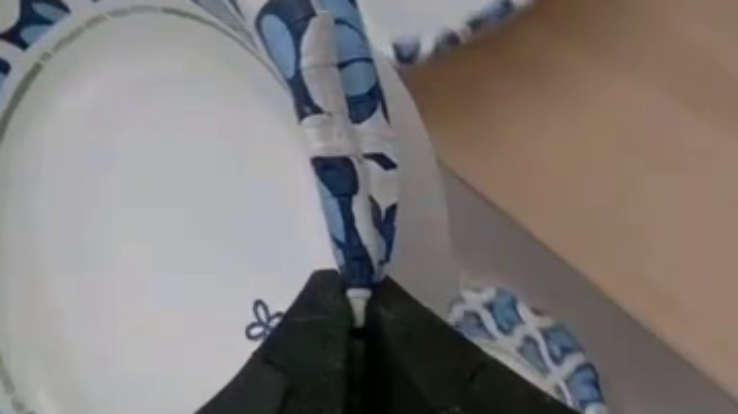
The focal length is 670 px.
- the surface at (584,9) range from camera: 32.0 centimeters
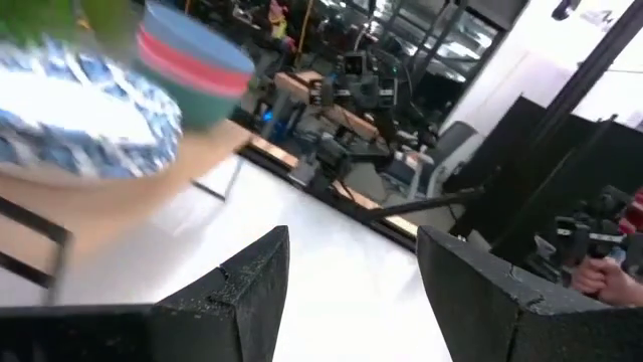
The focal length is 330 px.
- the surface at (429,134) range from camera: 202.6 centimeters
